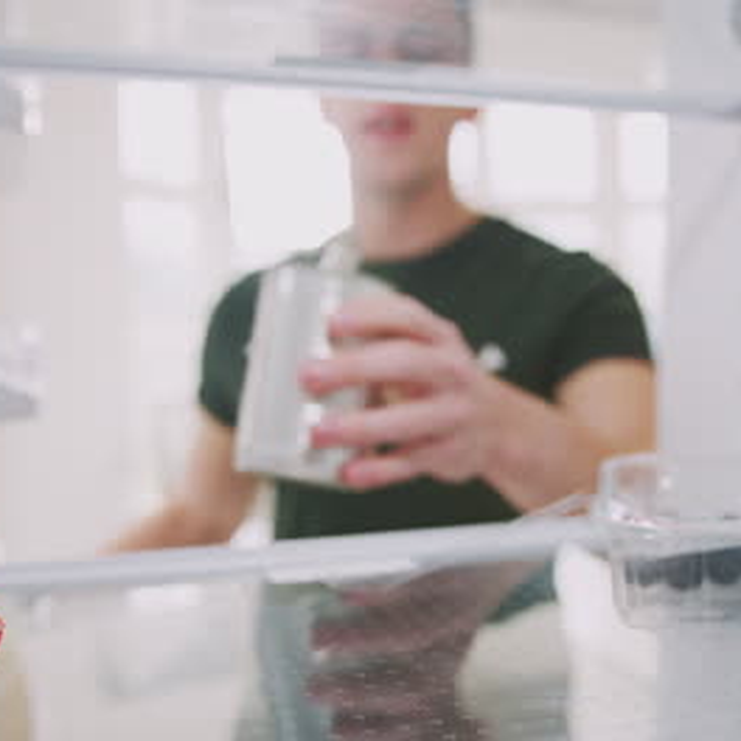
how far point (x=731, y=607) from the dark green t-shirt near (x=492, y=321)
60.1 cm
The dark green t-shirt near (x=492, y=321) is less than 81 cm from camera, true? Return a boolean.
False
Given 65 cm, is point (x=352, y=321) nearer the camera than that? Return a boolean.
False
camera to point (x=731, y=607) distance pls
82.8 cm
Which is nearer to us in this shot, point (x=613, y=315) or point (x=646, y=573)?
Point (x=646, y=573)
